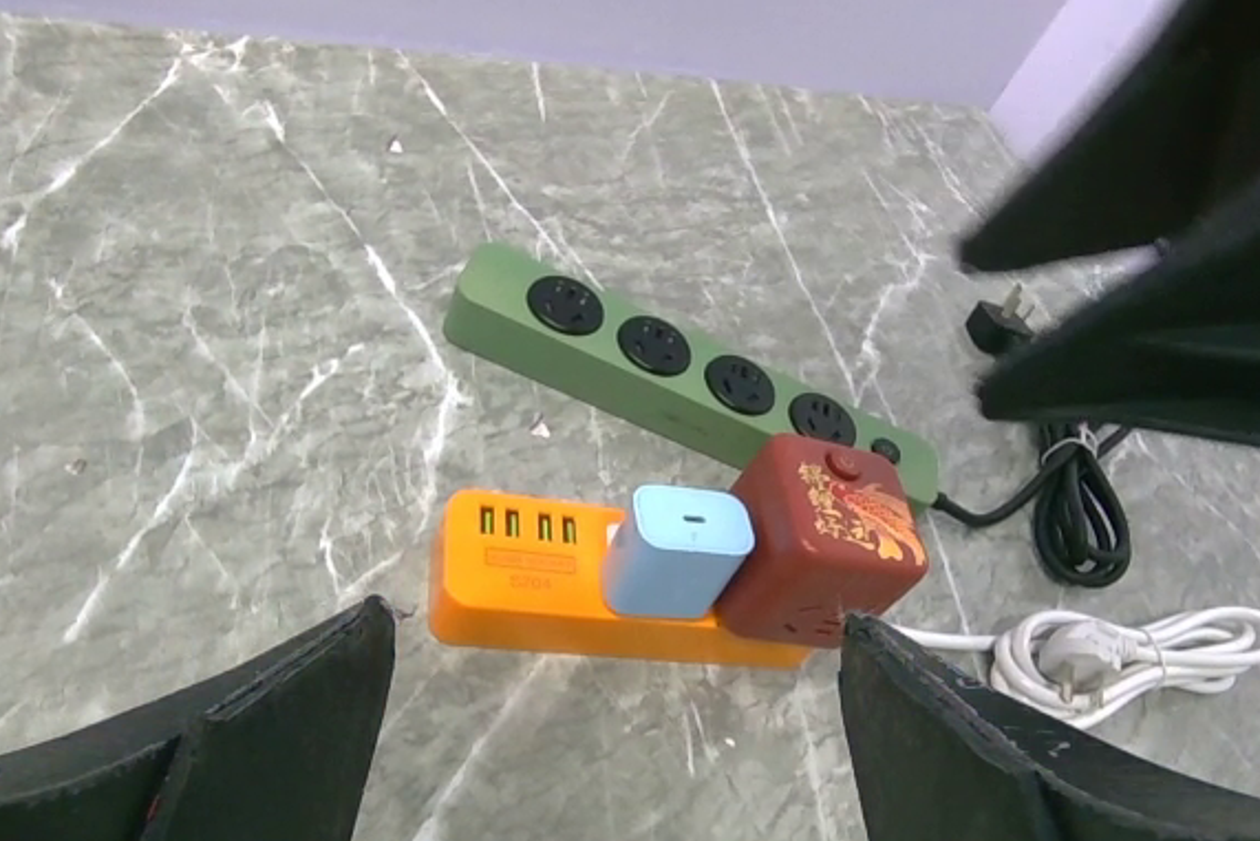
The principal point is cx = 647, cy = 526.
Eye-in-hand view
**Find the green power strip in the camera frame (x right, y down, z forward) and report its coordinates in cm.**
-5.4, -9.3, 38.4

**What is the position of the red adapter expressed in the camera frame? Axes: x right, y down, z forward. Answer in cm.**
6.3, 0.9, 28.5

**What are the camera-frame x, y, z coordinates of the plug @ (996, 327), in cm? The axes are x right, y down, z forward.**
22.8, -13.0, 56.3

